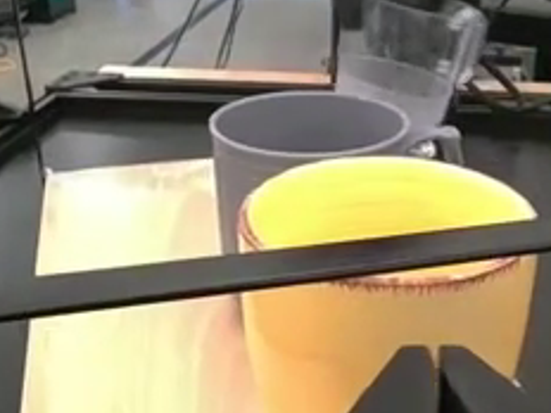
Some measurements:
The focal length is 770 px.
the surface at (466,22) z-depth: 46.1 cm
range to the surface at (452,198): 24.3 cm
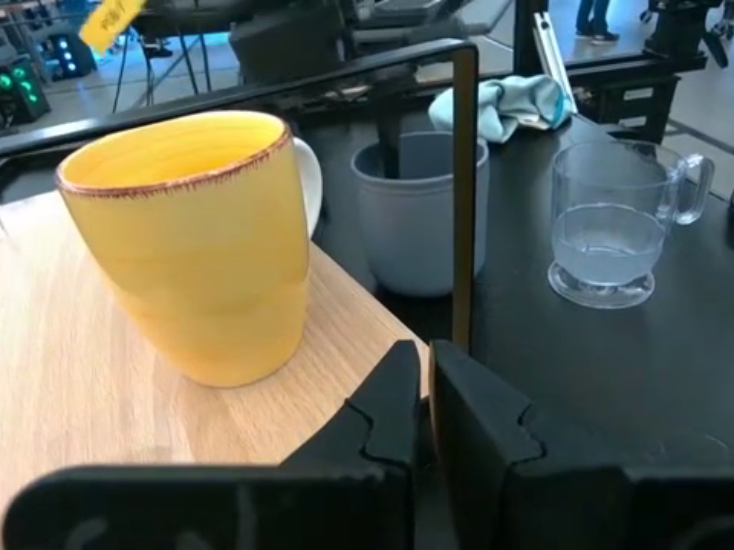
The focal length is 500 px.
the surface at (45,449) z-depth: 21.1 cm
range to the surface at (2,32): 429.3 cm
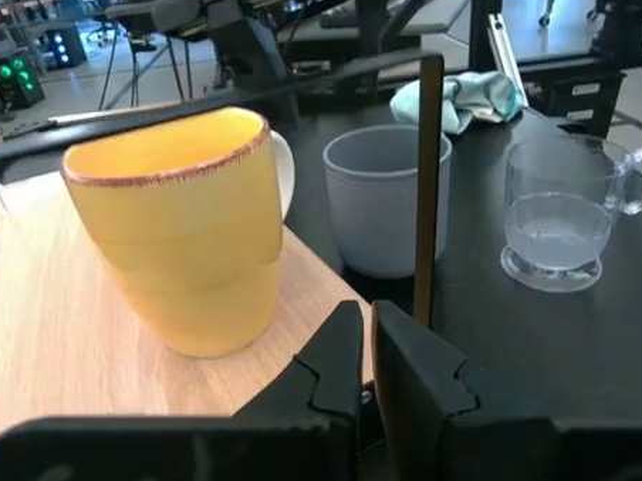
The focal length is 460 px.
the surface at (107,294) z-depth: 28.5 cm
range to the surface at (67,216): 37.9 cm
